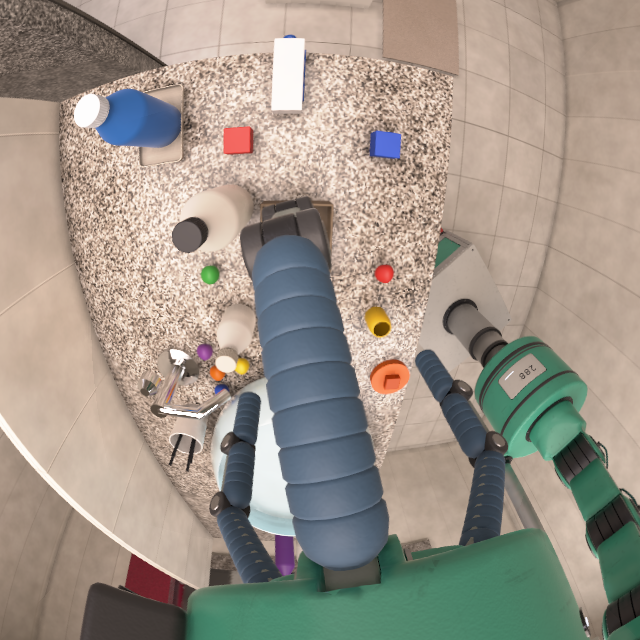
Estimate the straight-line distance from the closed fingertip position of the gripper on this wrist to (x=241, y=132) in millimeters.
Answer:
399

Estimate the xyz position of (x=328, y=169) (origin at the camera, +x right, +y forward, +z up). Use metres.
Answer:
(0.015, 0.469, 0.266)

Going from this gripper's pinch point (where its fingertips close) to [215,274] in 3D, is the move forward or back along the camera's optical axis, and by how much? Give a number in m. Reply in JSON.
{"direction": "forward", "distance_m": 0.342}

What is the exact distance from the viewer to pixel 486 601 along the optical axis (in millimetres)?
23

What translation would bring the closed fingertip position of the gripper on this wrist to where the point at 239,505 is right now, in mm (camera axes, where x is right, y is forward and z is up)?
(-44, -52, -84)

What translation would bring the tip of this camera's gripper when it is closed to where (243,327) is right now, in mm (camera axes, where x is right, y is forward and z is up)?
(-143, 344, -4)

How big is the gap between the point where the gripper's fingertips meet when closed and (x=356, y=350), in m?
0.500

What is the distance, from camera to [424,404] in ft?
6.666

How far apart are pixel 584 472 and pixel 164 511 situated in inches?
52.38

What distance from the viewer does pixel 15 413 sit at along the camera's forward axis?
0.290m

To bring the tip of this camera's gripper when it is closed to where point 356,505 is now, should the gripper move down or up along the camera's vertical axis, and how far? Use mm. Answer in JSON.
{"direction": "down", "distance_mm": 16}

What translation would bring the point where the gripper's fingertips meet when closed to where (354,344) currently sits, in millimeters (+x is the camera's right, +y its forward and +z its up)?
(75, 481, -45)

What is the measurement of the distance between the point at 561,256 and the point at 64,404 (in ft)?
7.655

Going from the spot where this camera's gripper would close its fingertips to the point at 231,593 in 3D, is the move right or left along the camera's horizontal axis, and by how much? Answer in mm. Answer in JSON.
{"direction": "left", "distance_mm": 18}

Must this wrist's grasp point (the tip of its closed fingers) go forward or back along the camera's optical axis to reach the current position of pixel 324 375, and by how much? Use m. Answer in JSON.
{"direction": "back", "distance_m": 0.132}

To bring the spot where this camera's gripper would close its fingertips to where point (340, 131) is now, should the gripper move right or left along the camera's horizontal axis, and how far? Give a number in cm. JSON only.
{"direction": "right", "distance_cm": 3.2}

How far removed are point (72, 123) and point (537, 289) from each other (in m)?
2.377

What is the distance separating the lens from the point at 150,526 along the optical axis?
2.235 feet

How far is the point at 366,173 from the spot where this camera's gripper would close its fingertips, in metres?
0.415

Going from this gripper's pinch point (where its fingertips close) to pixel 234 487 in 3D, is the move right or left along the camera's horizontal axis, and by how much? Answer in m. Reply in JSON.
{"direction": "left", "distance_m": 0.047}
